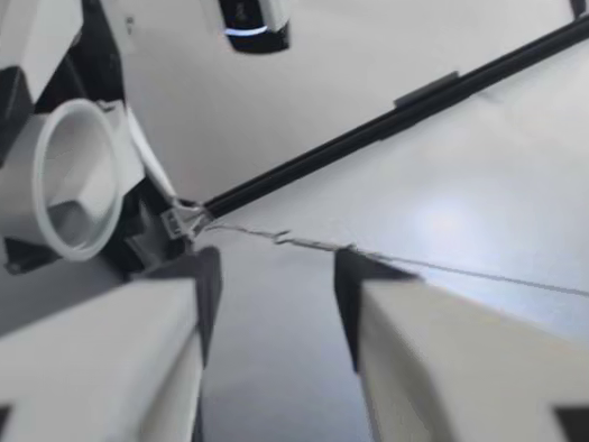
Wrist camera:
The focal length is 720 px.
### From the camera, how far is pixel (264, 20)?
Around 26.8 centimeters.

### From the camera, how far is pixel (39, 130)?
Around 14.5 centimeters.

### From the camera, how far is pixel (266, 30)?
Around 27.4 centimeters.

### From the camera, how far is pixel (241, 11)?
Around 26.7 centimeters.

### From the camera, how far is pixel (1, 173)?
Around 14.1 centimeters.

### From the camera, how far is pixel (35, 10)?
Around 16.0 centimeters.

